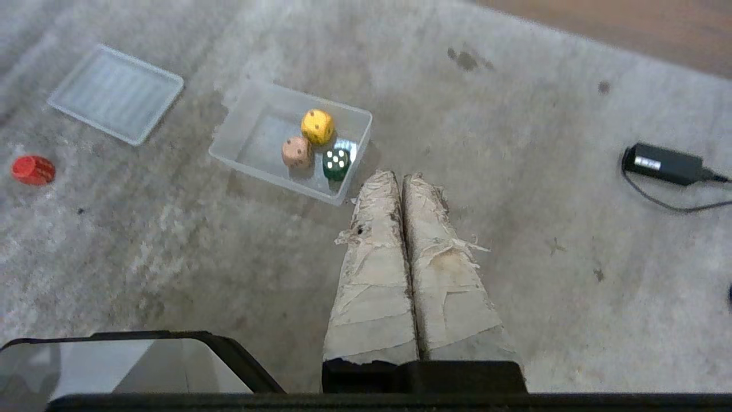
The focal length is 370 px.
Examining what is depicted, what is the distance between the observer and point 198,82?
81.9 centimetres

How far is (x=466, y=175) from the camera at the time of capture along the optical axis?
0.698 metres

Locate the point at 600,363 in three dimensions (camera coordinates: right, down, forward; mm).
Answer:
(380, 249, 585)

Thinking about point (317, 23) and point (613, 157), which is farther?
point (317, 23)

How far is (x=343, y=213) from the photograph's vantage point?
0.696m

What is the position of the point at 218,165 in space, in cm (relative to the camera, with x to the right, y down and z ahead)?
(-30.0, -8.9, 75.0)

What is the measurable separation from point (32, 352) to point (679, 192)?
1003 mm

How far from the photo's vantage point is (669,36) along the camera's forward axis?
76.5 cm

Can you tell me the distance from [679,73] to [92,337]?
108.6cm

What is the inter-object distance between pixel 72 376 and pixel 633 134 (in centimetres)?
95.2

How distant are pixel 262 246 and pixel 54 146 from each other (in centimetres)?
54.1

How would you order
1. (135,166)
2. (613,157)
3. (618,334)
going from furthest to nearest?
1. (135,166)
2. (613,157)
3. (618,334)

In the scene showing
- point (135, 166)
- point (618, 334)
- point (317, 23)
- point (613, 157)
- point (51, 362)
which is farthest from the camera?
point (317, 23)

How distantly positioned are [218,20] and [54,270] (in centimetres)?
64.7

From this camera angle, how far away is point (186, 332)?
416 mm

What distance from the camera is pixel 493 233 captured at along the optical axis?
661 millimetres

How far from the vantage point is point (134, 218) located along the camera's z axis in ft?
2.387

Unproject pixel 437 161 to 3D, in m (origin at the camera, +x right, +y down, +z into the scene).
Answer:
(0.139, -0.091, 0.712)

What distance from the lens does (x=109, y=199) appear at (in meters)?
0.746

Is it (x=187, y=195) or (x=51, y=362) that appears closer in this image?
(x=51, y=362)

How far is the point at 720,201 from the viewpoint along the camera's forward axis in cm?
65.6

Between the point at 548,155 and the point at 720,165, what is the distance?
12.47 inches

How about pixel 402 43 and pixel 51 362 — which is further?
pixel 402 43
